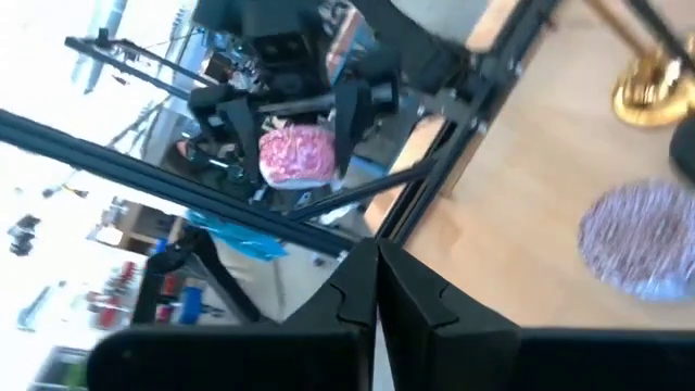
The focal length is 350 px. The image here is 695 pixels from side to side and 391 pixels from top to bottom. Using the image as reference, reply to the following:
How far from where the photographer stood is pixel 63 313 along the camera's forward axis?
4126 mm

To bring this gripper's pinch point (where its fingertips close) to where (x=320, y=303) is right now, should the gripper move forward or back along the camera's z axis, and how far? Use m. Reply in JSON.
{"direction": "back", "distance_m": 0.044}

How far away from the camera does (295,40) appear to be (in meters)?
0.29

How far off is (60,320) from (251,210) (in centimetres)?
500.1

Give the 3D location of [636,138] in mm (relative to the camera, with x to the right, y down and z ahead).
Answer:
(202, -38, 243)

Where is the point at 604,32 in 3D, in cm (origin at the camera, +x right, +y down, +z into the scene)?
(22.0, -13.7, 29.7)

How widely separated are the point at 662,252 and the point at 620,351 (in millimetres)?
198

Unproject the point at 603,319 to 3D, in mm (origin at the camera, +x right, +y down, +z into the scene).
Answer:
(256, 126, 348)

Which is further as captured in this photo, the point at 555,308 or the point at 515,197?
the point at 555,308

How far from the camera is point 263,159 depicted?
0.27 metres

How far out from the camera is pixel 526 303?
42.2 centimetres

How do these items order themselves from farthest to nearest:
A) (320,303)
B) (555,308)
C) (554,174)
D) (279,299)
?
(279,299), (555,308), (554,174), (320,303)

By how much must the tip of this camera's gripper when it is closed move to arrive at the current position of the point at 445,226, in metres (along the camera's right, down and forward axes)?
(0.156, 0.037, 0.480)

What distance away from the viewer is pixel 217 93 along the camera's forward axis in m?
0.31

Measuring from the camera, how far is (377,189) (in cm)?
61.2

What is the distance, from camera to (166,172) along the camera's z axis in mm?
521

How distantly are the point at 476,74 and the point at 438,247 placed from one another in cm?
29.7

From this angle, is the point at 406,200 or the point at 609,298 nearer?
the point at 609,298

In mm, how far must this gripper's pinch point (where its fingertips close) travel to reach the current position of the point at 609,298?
196

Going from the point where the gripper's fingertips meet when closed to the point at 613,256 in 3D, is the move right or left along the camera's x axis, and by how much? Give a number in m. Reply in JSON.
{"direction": "right", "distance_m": 0.141}

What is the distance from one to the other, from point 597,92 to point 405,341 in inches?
11.91

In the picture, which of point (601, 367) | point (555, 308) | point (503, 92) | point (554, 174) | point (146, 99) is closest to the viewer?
point (601, 367)

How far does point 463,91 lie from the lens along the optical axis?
60.8 cm

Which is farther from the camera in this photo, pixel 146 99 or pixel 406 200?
pixel 146 99

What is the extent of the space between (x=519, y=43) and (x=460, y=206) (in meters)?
0.28

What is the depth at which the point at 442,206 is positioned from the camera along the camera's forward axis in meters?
0.62

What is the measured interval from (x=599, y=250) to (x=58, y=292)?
5388 mm
